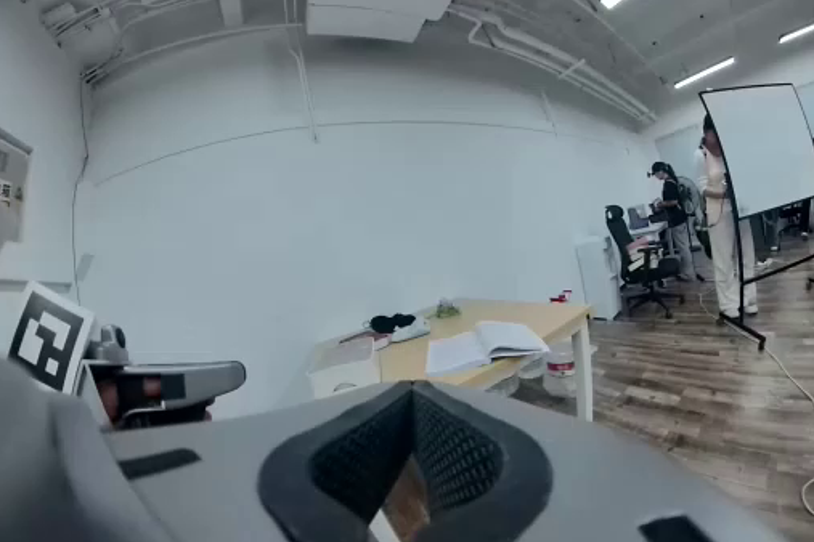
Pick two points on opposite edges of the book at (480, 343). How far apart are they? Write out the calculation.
True size ≈ 34.6 cm
Edge pixels: (427, 356), (533, 332)
Apparent size = sqrt((533 - 427)^2 + (356 - 332)^2) = 109 px
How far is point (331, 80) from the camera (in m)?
1.51
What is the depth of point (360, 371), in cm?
64.1
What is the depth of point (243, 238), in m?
1.23
